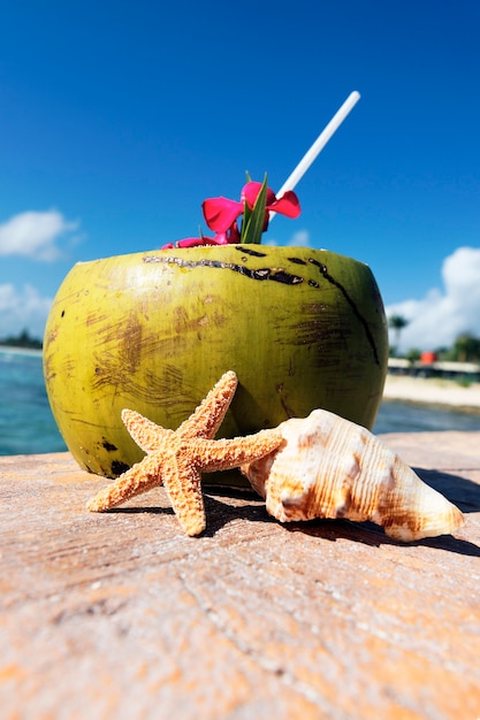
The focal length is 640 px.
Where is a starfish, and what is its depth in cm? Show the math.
Location: (185, 456)
Edges: (93, 511), (275, 430)
Apparent size = sqrt((275 - 93)^2 + (511 - 430)^2) = 199 px
Real size: about 8.4 cm
Depth = focal length * real size / apparent size = 640 * 8.4 / 199 = 27.0 cm
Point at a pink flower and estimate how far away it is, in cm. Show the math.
Location: (234, 209)
Edges: (162, 247), (295, 194)
Apparent size = sqrt((295 - 162)^2 + (247 - 194)^2) = 143 px
Real size: about 7.7 cm
Depth = focal length * real size / apparent size = 640 * 7.7 / 143 = 34.5 cm
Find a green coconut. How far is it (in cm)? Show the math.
Location: (205, 337)
Edges: (44, 365), (385, 319)
Apparent size = sqrt((385 - 44)^2 + (365 - 319)^2) = 344 px
Real size: about 16.2 cm
Depth = focal length * real size / apparent size = 640 * 16.2 / 344 = 30.1 cm
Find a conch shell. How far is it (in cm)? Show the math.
Location: (348, 481)
Edges: (244, 465), (463, 520)
Apparent size = sqrt((463 - 244)^2 + (520 - 465)^2) = 226 px
Real size: about 9.2 cm
Depth = focal length * real size / apparent size = 640 * 9.2 / 226 = 26.1 cm
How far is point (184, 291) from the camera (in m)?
0.29
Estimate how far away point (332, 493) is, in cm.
25.6
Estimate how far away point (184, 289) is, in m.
0.29
